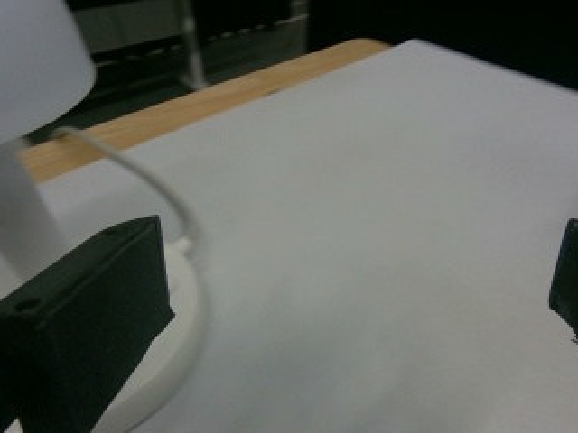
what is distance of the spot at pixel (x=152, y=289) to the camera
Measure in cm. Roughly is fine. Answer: ~9 centimeters
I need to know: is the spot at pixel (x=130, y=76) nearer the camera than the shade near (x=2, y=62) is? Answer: no
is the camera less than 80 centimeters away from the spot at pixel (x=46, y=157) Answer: yes
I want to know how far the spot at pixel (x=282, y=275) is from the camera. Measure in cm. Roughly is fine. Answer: ~25 centimeters
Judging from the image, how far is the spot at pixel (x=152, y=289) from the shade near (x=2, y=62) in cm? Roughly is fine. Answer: ~7 centimeters
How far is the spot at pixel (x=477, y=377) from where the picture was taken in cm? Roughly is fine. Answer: ~20 centimeters
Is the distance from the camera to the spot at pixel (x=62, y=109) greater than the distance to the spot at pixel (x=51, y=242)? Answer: no
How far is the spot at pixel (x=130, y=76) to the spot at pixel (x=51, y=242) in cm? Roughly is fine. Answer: ~192 centimeters
